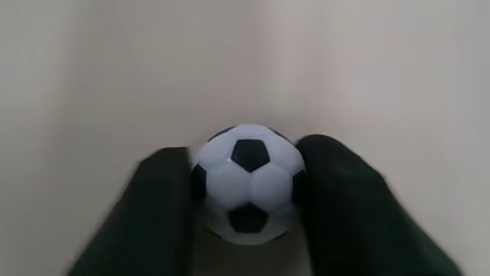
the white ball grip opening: 1.6 cm
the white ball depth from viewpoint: 8.3 cm
